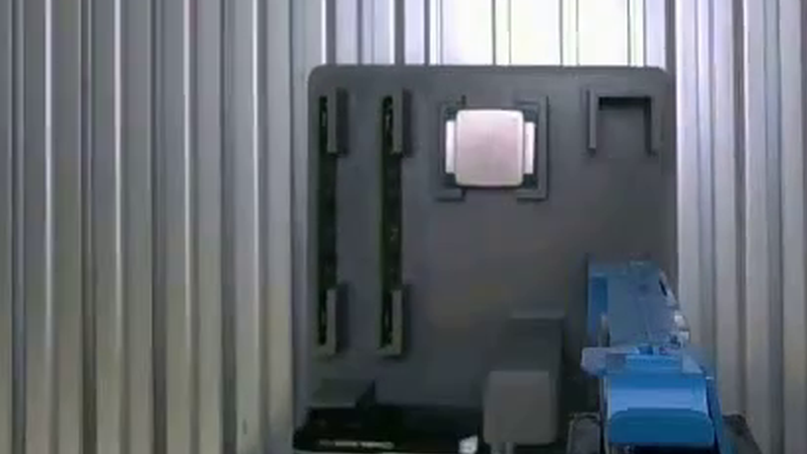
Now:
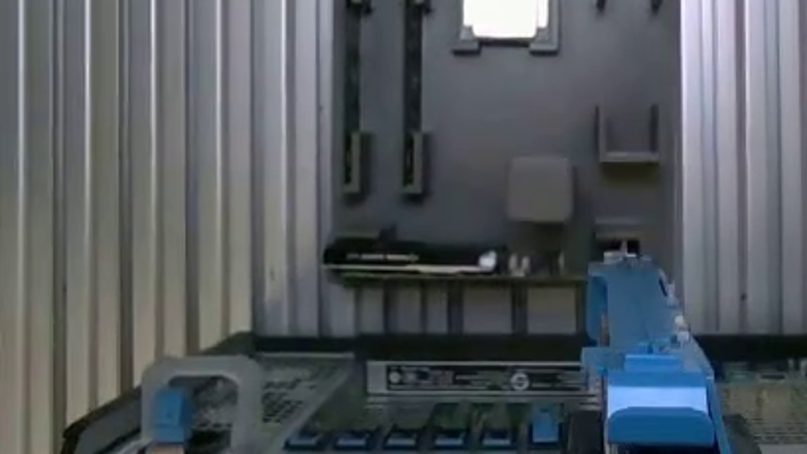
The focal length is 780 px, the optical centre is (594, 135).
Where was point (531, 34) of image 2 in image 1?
[517, 181]
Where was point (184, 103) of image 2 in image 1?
[151, 250]
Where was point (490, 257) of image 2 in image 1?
[471, 443]
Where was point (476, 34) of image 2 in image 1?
[459, 182]
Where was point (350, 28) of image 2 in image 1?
[325, 175]
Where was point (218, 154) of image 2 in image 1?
[186, 304]
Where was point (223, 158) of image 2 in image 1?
[193, 308]
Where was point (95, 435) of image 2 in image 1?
out of view
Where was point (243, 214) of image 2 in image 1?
[214, 367]
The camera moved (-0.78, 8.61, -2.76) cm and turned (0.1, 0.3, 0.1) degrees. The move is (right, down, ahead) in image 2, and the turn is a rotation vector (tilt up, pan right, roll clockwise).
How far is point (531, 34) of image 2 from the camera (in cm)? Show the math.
Match in image 1: (517, 181)
Lens distortion: small
Without the rotation = (517, 181) rotated by (-0.1, -0.3, -0.1) degrees = (513, 183)
Shift in y = 183 - 34 = 149 px
Pixels from centre = 183 - 135 = 48 px
Depth = (focal length · move down - pixels from centre · move ahead) / shift = (780 · 8.61 - 48 · (-2.76)) / 149 = (6715.8 - (-132.48)) / 149 = 6848.28 / 149 = 46.0 cm
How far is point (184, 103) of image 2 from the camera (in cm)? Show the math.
Match in image 1: (151, 250)
Lens distortion: small
Without the rotation = (151, 250) rotated by (-0.1, -0.3, -0.1) degrees = (146, 253)
Shift in y = 253 - 103 = 150 px
Pixels from centre = 253 - 135 = 118 px
Depth = (focal length · move down - pixels from centre · move ahead) / shift = (780 · 8.61 - 118 · (-2.76)) / 150 = (6715.8 - (-325.68)) / 150 = 7041.48 / 150 = 46.9 cm
